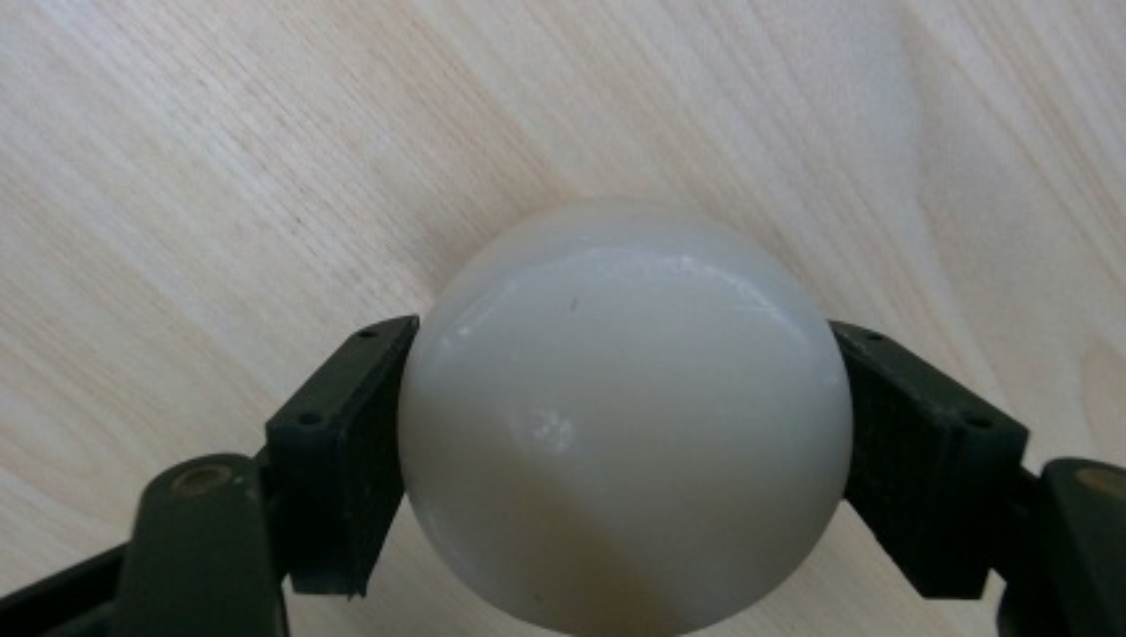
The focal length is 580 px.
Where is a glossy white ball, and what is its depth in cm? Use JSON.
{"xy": [628, 410], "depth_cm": 7.5}
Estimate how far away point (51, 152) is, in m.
0.116
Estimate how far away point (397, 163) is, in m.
0.117
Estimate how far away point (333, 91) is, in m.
0.113
